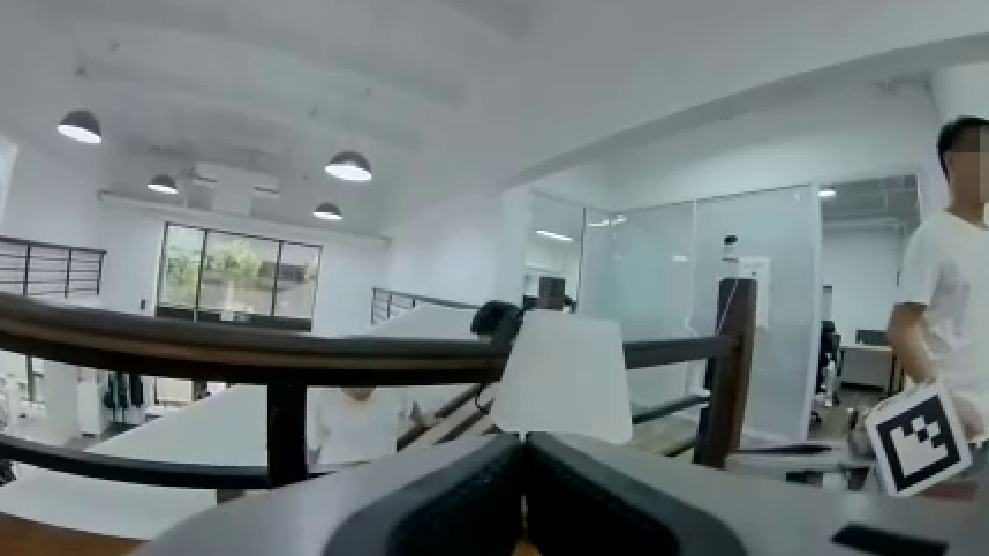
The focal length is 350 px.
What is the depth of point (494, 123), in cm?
335.7
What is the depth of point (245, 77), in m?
3.443
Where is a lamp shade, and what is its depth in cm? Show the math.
Position in the image: (561, 379)
Opposite edges: (506, 368), (625, 381)
Span in pixels = sqrt((625 - 506)^2 + (381 - 368)^2) = 120 px
Actual span ≈ 17.5 cm
Depth = focal length * actual span / span in pixels = 350 * 17.5 / 120 = 51.0 cm
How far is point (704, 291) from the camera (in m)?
3.432
